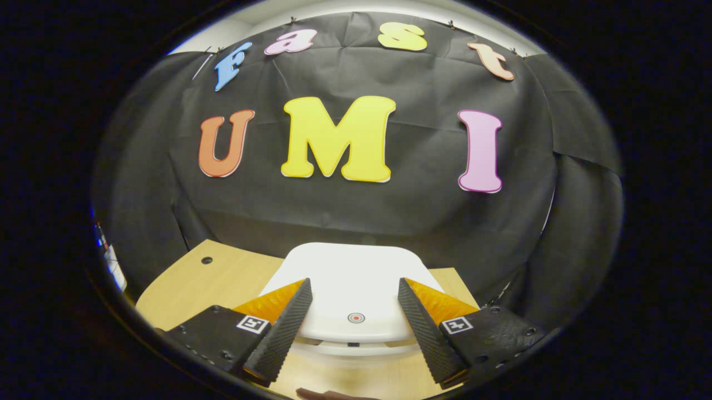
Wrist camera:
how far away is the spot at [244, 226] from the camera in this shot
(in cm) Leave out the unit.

59.9

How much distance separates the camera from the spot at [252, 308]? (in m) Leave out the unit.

0.082

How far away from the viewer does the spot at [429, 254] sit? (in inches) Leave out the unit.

22.7

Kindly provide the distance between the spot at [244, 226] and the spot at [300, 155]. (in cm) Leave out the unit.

39.4

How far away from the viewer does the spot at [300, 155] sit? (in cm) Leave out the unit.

51.5

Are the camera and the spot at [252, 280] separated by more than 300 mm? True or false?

true

